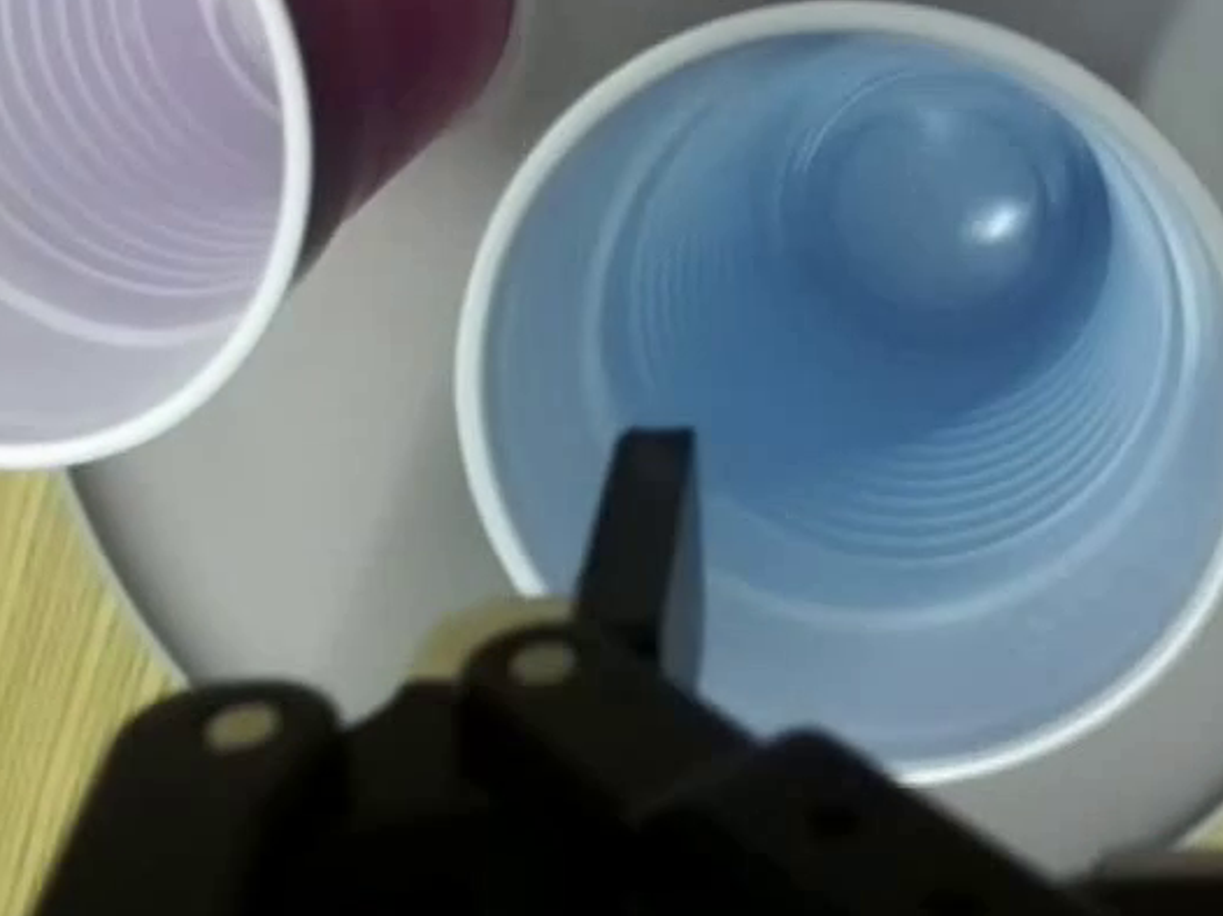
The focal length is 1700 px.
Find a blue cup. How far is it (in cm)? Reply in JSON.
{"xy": [859, 252], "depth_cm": 30.9}
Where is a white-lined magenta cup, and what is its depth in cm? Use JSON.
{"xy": [43, 15], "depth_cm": 26.8}
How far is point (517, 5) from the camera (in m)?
0.31
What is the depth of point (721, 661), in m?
0.22
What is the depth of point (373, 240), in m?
0.33
